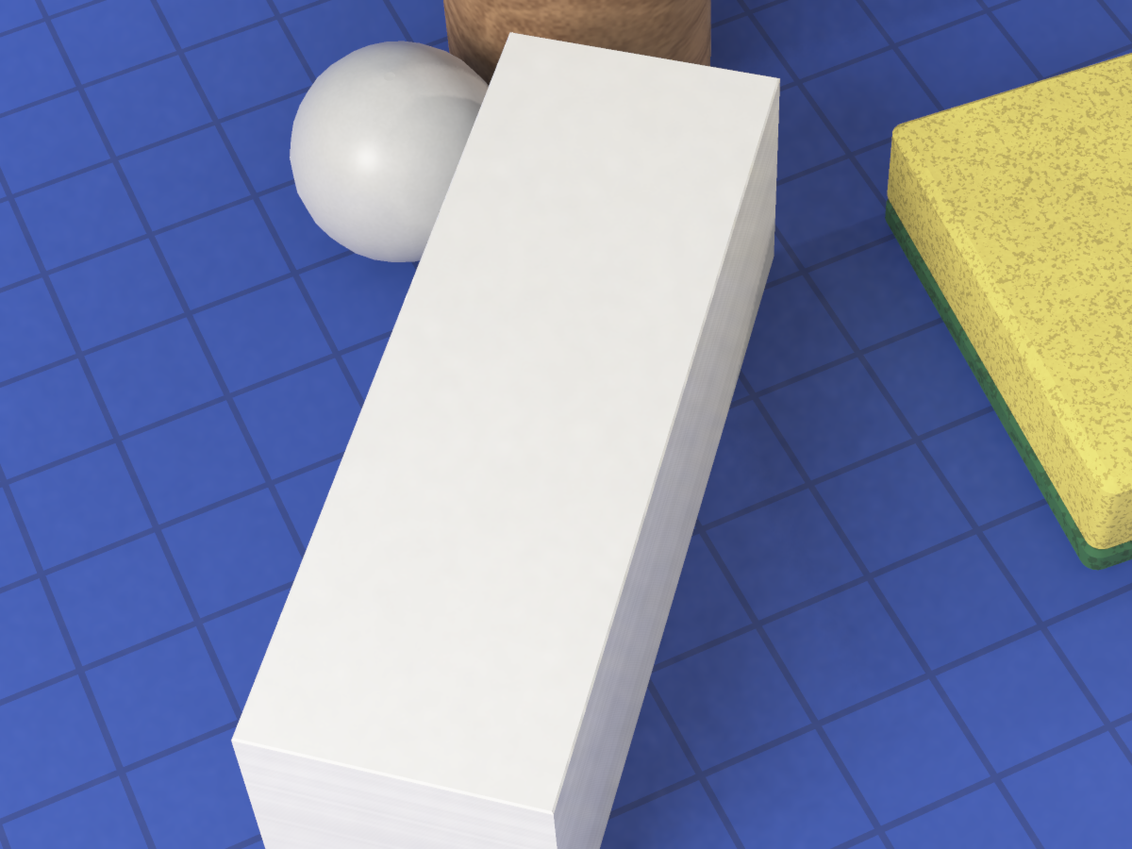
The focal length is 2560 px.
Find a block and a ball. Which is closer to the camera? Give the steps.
Block: pixel (524, 467), depth ≈ 41.7 cm
Ball: pixel (384, 145), depth ≈ 47.7 cm
Comparison: 41.7 < 47.7
Closer: block
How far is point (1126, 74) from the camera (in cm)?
49.3
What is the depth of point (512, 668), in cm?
39.6
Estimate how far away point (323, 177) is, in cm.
48.3
